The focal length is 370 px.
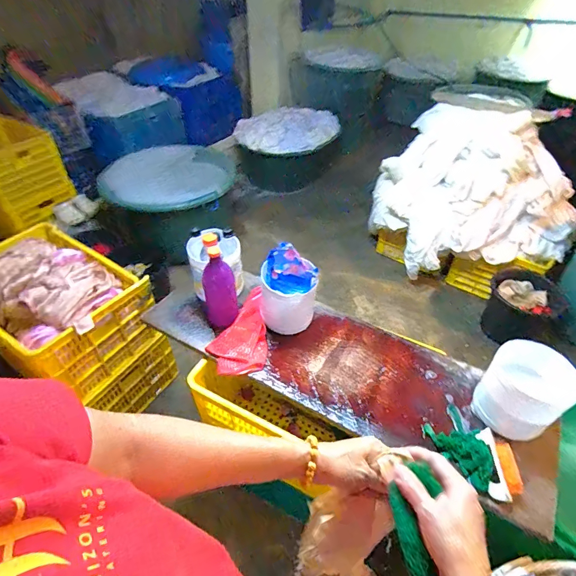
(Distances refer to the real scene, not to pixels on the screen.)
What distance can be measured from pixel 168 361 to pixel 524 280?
1.681 metres

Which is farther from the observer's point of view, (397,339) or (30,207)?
(30,207)

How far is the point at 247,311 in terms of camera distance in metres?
1.063

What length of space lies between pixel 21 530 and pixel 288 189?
2.641m

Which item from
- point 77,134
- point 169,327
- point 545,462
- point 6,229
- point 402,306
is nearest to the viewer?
point 545,462

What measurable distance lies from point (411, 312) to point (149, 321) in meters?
1.335

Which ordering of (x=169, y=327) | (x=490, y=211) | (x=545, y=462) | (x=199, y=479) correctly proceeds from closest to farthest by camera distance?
1. (x=199, y=479)
2. (x=545, y=462)
3. (x=169, y=327)
4. (x=490, y=211)

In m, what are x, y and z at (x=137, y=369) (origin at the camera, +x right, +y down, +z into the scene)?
(-0.578, 0.315, 1.419)

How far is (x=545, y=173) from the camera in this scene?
1731 mm

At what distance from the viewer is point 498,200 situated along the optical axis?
1.692 metres

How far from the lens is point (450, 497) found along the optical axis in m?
0.378

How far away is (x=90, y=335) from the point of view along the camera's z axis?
46.38 inches

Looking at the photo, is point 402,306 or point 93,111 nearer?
point 402,306

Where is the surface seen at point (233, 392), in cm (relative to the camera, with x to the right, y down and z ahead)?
(-17.9, 34.0, 120.5)

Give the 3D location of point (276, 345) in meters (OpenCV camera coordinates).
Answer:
(-0.031, 0.156, 1.003)

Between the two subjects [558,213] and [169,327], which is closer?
[169,327]

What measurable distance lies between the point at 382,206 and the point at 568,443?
4.416 ft

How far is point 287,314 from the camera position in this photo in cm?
105.0

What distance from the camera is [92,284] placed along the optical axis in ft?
3.815

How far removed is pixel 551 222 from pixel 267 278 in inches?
62.40

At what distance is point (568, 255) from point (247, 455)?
191.4cm

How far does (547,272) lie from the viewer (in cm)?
176.7

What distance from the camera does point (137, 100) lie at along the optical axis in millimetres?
2402
